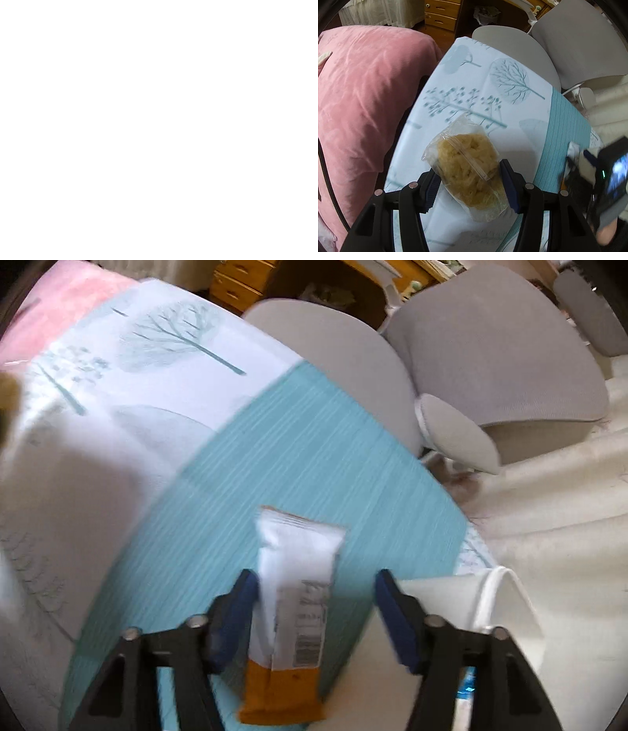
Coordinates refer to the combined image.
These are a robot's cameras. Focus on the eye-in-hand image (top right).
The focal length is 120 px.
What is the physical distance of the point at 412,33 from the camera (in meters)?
0.309

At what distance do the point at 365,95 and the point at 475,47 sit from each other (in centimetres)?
32.1

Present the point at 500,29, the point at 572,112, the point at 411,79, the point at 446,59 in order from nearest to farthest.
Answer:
1. the point at 446,59
2. the point at 572,112
3. the point at 411,79
4. the point at 500,29

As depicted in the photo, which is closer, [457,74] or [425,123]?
[425,123]

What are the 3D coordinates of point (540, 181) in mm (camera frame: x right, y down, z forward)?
(128, 103, 194)

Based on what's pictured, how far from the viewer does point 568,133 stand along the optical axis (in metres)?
0.233

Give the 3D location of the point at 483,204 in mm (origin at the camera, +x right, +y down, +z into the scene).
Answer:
(10, 71, 97)

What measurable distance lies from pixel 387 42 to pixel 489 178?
1.579 ft

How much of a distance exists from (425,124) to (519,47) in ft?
1.914

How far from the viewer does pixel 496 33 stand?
1.562ft

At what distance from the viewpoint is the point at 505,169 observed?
0.096 meters

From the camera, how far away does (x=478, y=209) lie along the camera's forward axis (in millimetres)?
98

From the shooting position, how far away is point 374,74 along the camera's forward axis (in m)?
0.256

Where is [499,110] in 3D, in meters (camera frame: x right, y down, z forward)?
(0.042, -0.025, 0.195)

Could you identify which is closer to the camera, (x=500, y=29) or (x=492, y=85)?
(x=492, y=85)

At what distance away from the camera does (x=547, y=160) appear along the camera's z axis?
20.4 centimetres

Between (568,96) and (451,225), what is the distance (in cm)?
71.5

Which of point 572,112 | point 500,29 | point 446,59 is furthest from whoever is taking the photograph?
point 500,29

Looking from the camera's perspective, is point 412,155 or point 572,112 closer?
point 412,155

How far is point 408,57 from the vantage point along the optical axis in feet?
1.032

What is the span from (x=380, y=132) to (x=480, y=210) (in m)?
0.394

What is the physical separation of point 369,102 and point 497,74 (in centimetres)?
34.4

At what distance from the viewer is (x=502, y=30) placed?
491 millimetres
